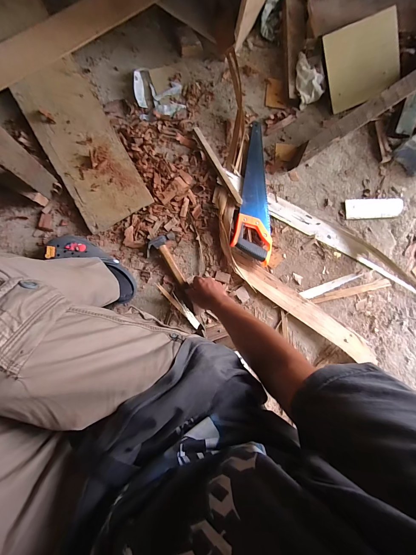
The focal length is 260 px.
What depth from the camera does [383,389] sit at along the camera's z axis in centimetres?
23.2

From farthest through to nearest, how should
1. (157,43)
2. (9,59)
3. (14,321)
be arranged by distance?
(157,43) → (9,59) → (14,321)

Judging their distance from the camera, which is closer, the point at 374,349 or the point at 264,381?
the point at 264,381

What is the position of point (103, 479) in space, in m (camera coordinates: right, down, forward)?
(-0.114, 0.219, 0.278)

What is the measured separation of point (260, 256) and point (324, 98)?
547mm

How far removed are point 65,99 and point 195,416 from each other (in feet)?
2.690

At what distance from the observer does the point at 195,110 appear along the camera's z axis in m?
0.763

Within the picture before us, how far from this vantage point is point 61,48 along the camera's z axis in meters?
0.670

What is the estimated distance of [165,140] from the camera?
747 millimetres

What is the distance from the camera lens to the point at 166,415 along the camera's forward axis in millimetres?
291

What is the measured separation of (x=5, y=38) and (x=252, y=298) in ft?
3.161

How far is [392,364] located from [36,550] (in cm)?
97.7

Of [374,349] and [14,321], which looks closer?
[14,321]

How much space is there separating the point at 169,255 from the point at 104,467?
512mm

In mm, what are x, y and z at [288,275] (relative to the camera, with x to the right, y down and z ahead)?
(244, -6, 775)

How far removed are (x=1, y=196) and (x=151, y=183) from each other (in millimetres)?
390

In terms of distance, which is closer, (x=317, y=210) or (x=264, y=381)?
(x=264, y=381)

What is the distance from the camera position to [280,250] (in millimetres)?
779

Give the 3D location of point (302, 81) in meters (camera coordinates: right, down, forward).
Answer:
(0.284, -0.589, 0.767)

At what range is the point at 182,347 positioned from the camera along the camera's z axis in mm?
344

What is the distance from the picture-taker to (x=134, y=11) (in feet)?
2.406

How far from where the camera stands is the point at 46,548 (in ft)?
0.925

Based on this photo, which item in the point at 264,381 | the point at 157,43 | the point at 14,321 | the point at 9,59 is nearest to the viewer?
the point at 14,321
